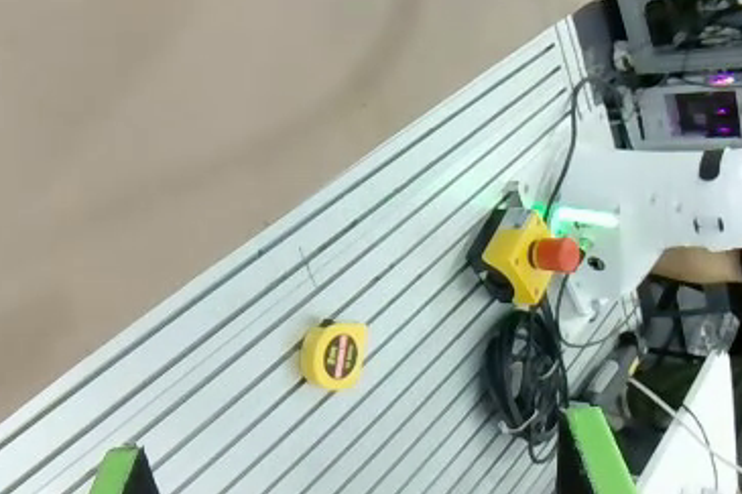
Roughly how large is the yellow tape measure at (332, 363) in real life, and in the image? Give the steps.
True span ≈ 5.9 cm
Edges: (332, 322), (332, 389)
Span in pixels = 389 - 322 = 67 px
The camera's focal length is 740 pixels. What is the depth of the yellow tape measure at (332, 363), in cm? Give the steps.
Distance = focal length * true span / span in pixels = 740 * 5.9 / 67 = 65.2 cm
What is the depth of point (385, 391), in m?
0.709
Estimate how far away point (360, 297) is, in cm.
68.1
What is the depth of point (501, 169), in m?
0.819
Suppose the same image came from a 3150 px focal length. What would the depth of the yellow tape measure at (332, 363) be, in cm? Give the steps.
Distance = focal length * true span / span in pixels = 3150 * 5.9 / 67 = 277.4 cm
